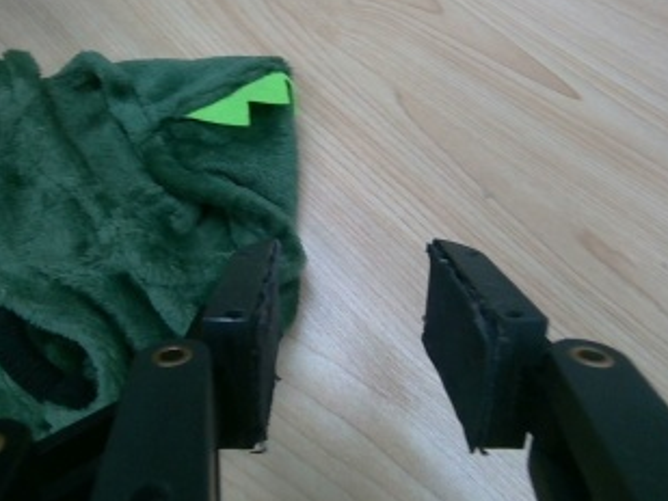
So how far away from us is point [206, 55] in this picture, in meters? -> 0.205 meters or so.
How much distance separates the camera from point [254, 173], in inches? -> That's 6.7 inches.
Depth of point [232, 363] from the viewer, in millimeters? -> 74 millimeters.
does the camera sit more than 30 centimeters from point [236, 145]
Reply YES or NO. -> NO.
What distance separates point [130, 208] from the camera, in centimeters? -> Around 16.2 centimeters.
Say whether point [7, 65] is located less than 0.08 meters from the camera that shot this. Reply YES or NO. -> NO.
